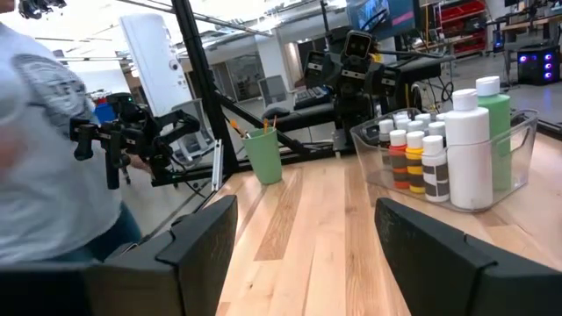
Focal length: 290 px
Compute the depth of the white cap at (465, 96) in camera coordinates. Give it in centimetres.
35.7cm

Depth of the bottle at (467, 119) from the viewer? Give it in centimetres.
35.6cm

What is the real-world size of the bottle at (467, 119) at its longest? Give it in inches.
6.5in

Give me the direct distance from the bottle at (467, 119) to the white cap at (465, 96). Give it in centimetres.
2.9cm

